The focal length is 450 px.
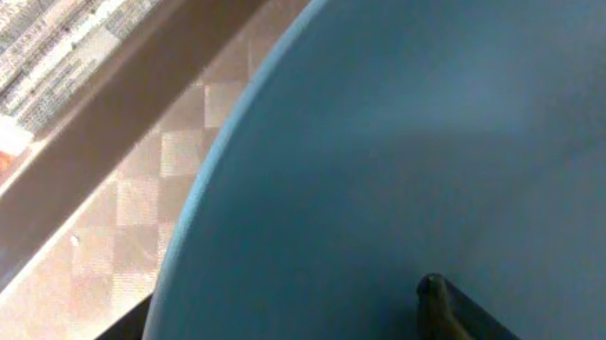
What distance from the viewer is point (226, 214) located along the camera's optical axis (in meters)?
0.072

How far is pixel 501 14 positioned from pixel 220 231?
0.063 meters

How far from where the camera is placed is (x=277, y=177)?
0.248 feet

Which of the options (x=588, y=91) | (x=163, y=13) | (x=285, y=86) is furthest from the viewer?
(x=163, y=13)

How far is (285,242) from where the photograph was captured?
3.12 inches

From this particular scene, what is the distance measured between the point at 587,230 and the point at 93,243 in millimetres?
120

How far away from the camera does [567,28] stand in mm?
85

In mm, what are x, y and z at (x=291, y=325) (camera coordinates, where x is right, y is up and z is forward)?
(-2, -28, 82)

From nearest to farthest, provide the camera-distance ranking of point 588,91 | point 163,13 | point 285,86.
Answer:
point 285,86 → point 588,91 → point 163,13

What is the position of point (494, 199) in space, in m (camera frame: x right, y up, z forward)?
(0.040, -0.006, 0.095)

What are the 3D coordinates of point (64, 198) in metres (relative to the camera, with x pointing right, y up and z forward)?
(-0.067, -0.008, 0.125)

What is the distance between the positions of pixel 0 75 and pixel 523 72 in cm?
10.8

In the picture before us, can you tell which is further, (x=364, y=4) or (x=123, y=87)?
(x=123, y=87)

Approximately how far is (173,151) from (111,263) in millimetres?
34

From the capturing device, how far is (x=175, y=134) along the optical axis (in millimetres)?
123

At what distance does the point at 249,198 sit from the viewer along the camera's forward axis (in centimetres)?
7.4

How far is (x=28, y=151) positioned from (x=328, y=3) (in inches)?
3.85

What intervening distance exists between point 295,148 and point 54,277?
0.087m

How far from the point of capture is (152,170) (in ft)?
0.402

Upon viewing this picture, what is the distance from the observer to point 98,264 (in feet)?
0.393

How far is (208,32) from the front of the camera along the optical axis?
0.128 meters

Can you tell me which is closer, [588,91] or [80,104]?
[588,91]

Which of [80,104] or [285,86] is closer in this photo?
[285,86]
